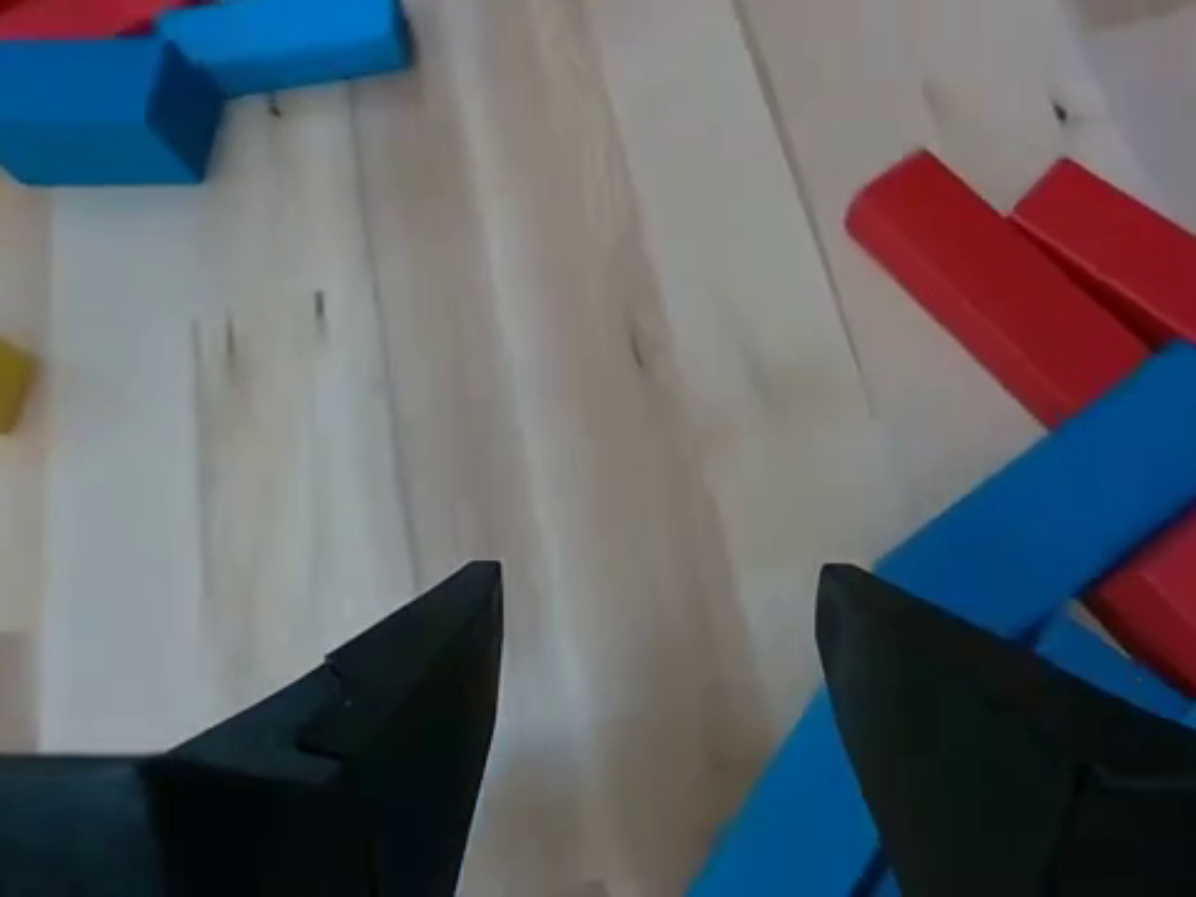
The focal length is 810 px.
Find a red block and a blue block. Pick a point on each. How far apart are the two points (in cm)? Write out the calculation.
Red block: at (1035, 327), depth: about 19.0 cm
Blue block: at (88, 113), depth: about 22.1 cm
Offset in the image plane: about 25.3 cm
Depth offset = 22.1 - 19.0 = 3.1 cm
Total distance = sqrt(offset in the image plane^2 + depth offset^2) = sqrt(25.3^2 + 3.1^2) = 25.5 cm
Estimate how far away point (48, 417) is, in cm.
22.6
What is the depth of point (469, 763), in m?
0.087
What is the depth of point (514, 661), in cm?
19.2
